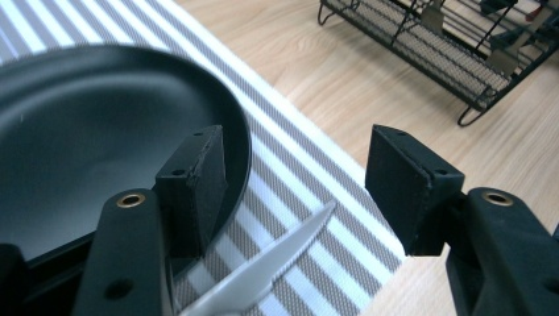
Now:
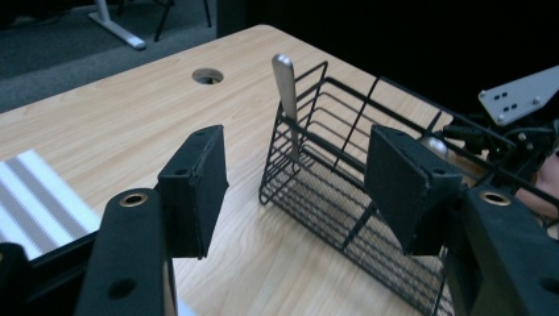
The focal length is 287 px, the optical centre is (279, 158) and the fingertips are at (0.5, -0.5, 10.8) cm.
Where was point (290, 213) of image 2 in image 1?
[350, 20]
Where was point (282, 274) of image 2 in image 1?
[333, 68]
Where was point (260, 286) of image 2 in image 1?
[312, 71]
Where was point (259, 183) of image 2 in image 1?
[317, 11]
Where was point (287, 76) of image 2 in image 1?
out of view
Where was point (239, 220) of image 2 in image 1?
[298, 31]
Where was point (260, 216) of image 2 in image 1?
[317, 32]
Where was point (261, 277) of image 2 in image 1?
[314, 66]
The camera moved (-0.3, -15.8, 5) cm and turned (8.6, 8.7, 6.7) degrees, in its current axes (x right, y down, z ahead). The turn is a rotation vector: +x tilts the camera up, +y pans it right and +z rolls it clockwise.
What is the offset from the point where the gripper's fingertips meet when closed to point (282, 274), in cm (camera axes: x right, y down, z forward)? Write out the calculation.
Same point in image 1: (333, 68)
Lens distortion: small
Corrected for the turn = (333, 68) rotated by (-8.6, -8.7, -6.7) degrees = (280, 112)
Disparity in y = 112 - 274 = -162 px
Pixels from centre = 112 - 158 = -46 px
Depth = (focal length × move down - pixels from centre × move ahead) / disparity = (287 × (-15.8) - (-46) × 5) / (-162) = (-4534.6 - (-230)) / (-162) = -4304.6 / (-162) = 26.6 cm
Right of the camera = (x - centre x) × depth / focal length = (282 - 279) × 26.6 / 287 = 0.3 cm
Down from the camera = (y - centre y) × depth / focal length = (274 - 158) × 26.6 / 287 = 10.8 cm
From the fingertips = (right, down, depth) - fingertips = (0.3, 10.8, 26.6) - (0.5, -0.5, 10.8) = (-0.2, 11.3, 15.8) cm
Would the fingertips close on that exact spot? no
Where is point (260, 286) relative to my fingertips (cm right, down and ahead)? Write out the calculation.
Same point in image 1: (312, 71)
Lens distortion: small
Corrected for the turn = (312, 71) rotated by (-8.6, -8.7, -6.7) degrees = (260, 116)
Disparity in y = 116 - 286 = -170 px
Pixels from centre = 116 - 158 = -42 px
Depth = (focal length × move down - pixels from centre × move ahead) / disparity = (287 × (-15.8) - (-42) × 5) / (-170) = (-4534.6 - (-210)) / (-170) = -4324.6 / (-170) = 25.4 cm
Right of the camera = (x - centre x) × depth / focal length = (260 - 279) × 25.4 / 287 = -1.7 cm
Down from the camera = (y - centre y) × depth / focal length = (286 - 158) × 25.4 / 287 = 11.3 cm
From the fingertips = (right, down, depth) - fingertips = (-1.7, 11.3, 25.4) - (0.5, -0.5, 10.8) = (-2.2, 11.8, 14.6) cm
Would the fingertips close on that exact spot? no
